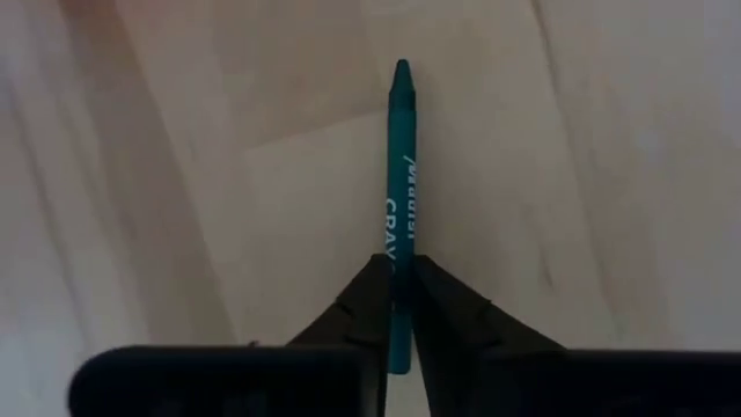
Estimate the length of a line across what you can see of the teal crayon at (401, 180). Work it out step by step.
Actual span ≈ 8.2 cm
Opposite edges: (398, 373), (403, 59)
Span in the image = √((403 - 398)² + (373 - 59)²) = 314 px
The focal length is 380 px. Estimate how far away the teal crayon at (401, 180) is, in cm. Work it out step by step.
Distance = focal length · actual span / span in the image = 380 · 8.2 / 314 = 9.9 cm
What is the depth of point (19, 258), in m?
0.115
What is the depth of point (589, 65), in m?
0.095
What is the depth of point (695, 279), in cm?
9.6
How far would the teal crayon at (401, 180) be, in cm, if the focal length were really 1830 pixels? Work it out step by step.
Distance = focal length · actual span / span in the image = 1830 · 8.2 / 314 = 47.8 cm
